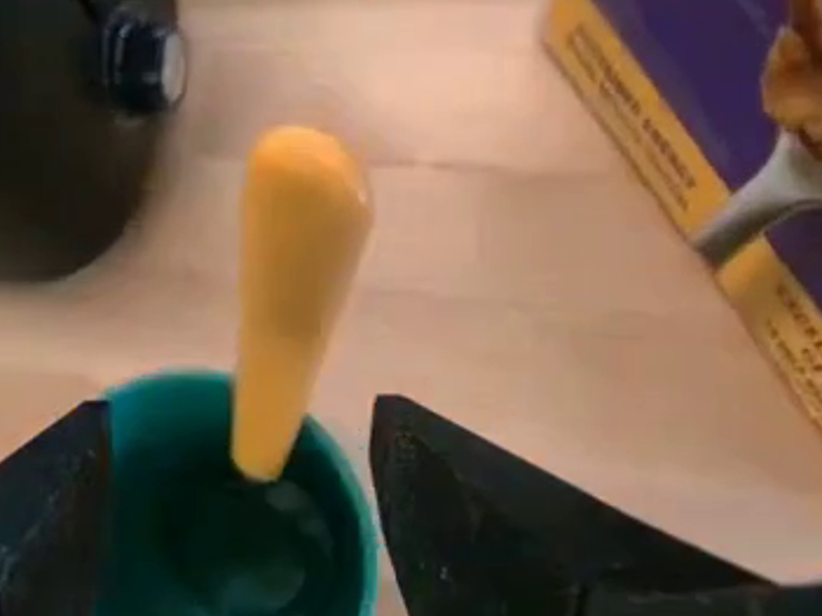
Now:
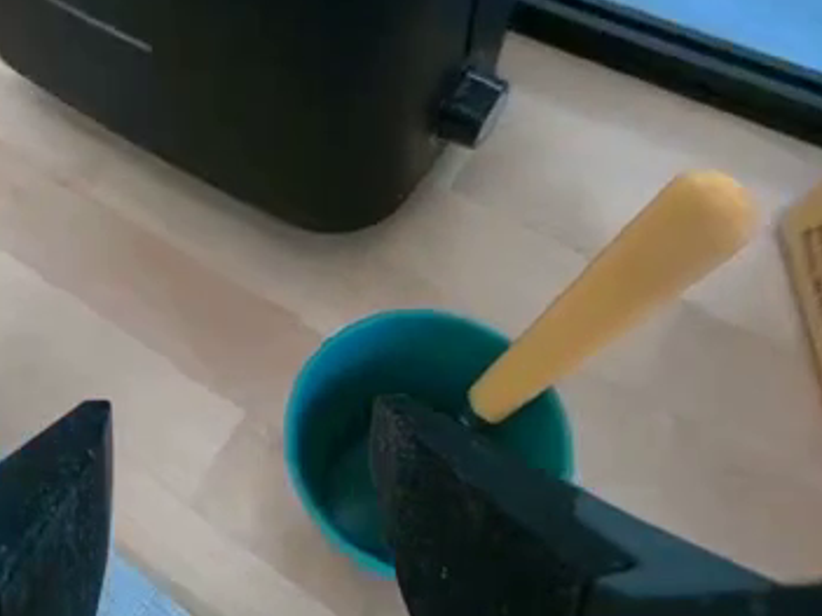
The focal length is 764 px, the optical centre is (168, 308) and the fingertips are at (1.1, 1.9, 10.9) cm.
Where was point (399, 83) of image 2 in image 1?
[7, 89]
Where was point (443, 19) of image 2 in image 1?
out of view
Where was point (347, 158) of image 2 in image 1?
[22, 194]
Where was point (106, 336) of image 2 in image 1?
out of view
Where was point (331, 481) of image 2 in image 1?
[181, 559]
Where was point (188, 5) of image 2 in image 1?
out of view
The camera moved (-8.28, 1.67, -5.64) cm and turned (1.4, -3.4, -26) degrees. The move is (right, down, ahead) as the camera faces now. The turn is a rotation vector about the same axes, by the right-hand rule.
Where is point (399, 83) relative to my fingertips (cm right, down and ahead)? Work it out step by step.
In image 1: (7, 89)
Lens distortion: small
Corrected for the turn = (7, 89) rotated by (-1.4, 3.4, 26) degrees = (159, 72)
Shift in x = 159 − 399 = -240 px
Pixels from centre = 159 − 168 = -9 px
Depth = (focal length × move right − pixels from centre × move ahead) ÷ shift = (764 × (-8.28) − (-9) × (-5.64)) ÷ (-240) = (-6325.92 − 50.76) ÷ (-240) = -6376.68 ÷ (-240) = 26.6 cm
Right of the camera = (x − centre x) × depth ÷ focal length = (399 − 168) × 26.6 ÷ 764 = 8.0 cm
Down from the camera = (y − centre y) × depth ÷ focal length = (83 − 308) × 26.6 ÷ 764 = -7.8 cm
Offset = (right, down, depth) − fingertips = (8.0, -7.8, 26.6) − (1.1, 1.9, 10.9) = (6.9, -9.7, 15.7) cm
Between the fingers? no
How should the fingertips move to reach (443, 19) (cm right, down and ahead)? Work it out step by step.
In image 1: out of view, so can't triangulate
Estimated depth ≈ 25.4 cm
Right of the camera = (x − centre x) × depth ÷ focal length = (443 − 168) × 25.4 ÷ 764 = 9.1 cm
Down from the camera = (y − centre y) × depth ÷ focal length = (19 − 308) × 25.4 ÷ 764 = -9.6 cm
Offset = (right, down, depth) − fingertips = (9.1, -9.6, 25.4) − (1.1, 1.9, 10.9) = (8.0, -11.5, 14.5) cm
Between the fingers? no
